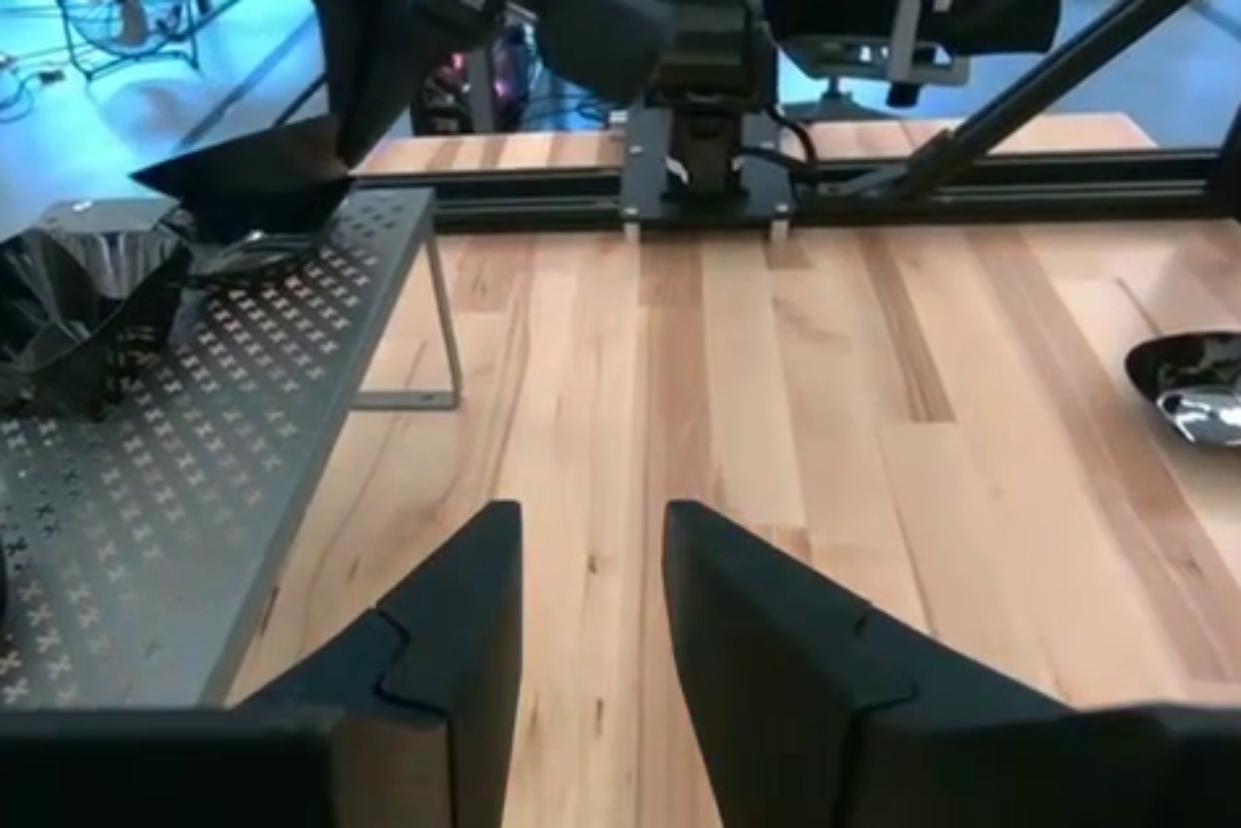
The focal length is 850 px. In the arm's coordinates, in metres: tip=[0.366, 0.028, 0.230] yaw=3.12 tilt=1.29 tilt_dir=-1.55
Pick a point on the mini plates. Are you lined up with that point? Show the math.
Mini plates: at (32, 309)
Going straight down, the gripper lands: below the picture
Error right in the picture ≈ -0.220 m
Error up in the picture ≈ 0.220 m
Picture right, in the arm's axes = (cos(yaw), sin(yaw)) = (cos(3.12), sin(3.12)) = (-1.000, 0.022)
Picture up, in the arm's axes = (-sin(yaw), cos(yaw)) = (-0.022, -1.000)
Move = error right × picture right + error up × picture up = -0.220 × (-1.000, 0.022) + 0.220 × (-0.022, -1.000) = (0.215, -0.225) m
Goal = tip + move = (0.366, 0.028) + (0.215, -0.225) = (0.581, -0.197) m
Distance to move = √(0.215² + (-0.225)²) = 0.311 m
Lined up (within 0.02 m)? 0.311 ≥ 0.02, so no
